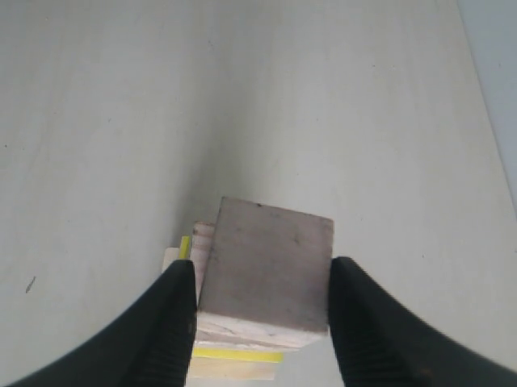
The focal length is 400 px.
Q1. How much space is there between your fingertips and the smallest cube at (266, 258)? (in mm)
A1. 10 mm

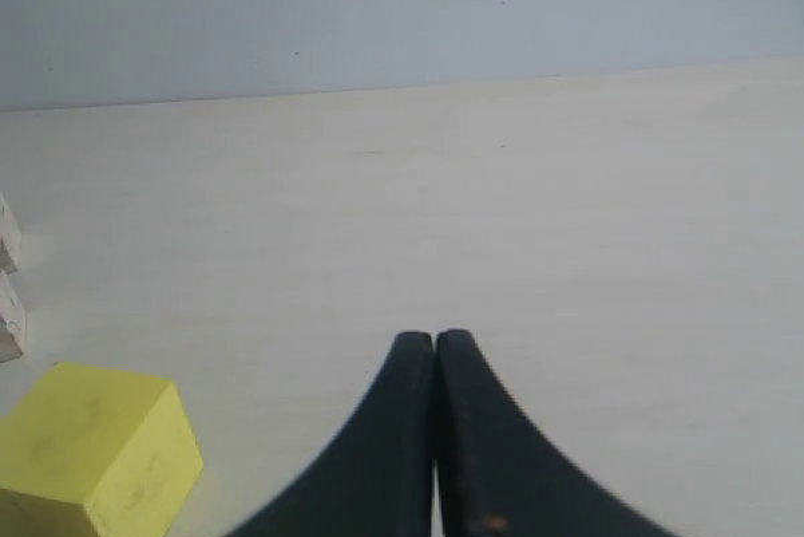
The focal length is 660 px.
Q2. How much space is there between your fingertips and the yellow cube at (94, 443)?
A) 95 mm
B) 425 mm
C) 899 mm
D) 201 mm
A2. D) 201 mm

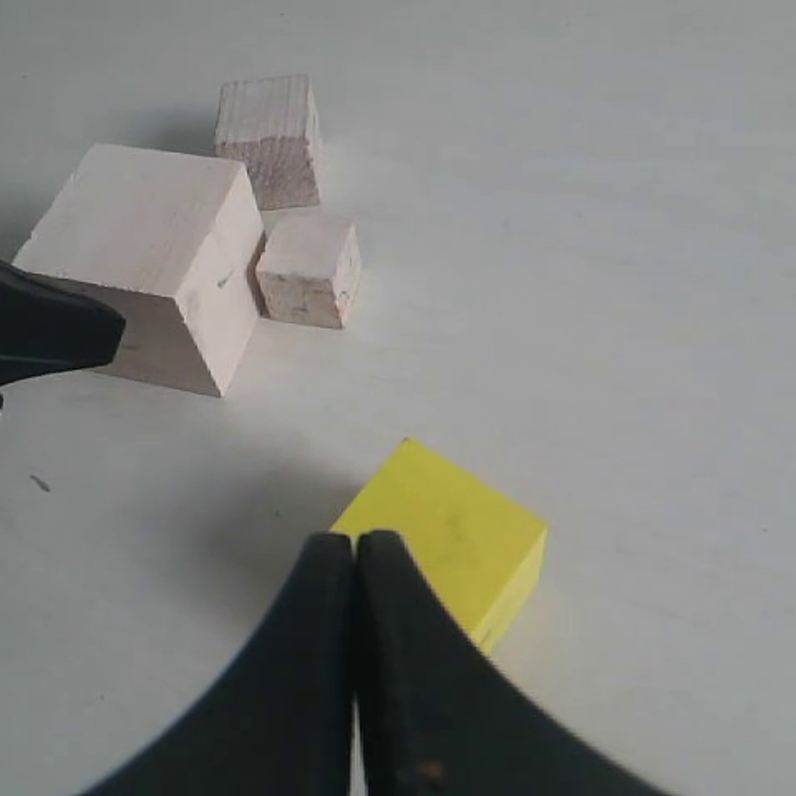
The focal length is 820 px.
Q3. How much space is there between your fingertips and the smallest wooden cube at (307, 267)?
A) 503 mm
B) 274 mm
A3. B) 274 mm

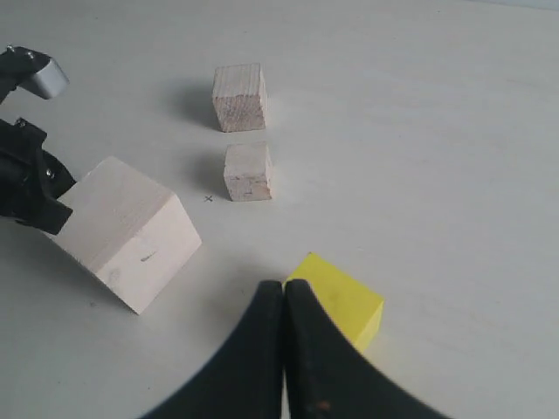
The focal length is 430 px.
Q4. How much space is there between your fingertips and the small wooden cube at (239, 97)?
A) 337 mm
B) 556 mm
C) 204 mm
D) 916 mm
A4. A) 337 mm

